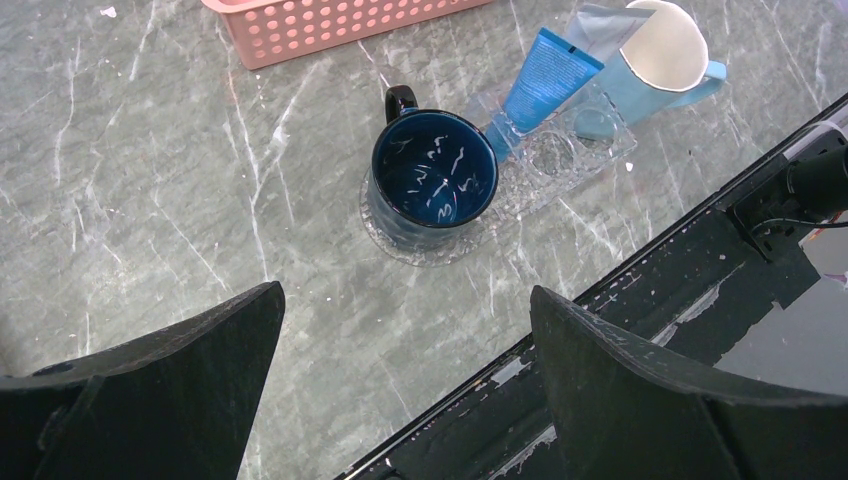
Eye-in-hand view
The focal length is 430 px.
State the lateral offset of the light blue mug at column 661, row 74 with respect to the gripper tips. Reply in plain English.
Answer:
Something like 209 mm to the right.
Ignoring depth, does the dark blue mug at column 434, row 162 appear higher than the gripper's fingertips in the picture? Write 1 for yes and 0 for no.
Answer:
1.
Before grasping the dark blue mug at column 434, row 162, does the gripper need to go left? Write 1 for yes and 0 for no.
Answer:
0
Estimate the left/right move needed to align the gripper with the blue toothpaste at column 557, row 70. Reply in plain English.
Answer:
Roughly 91 mm to the right.
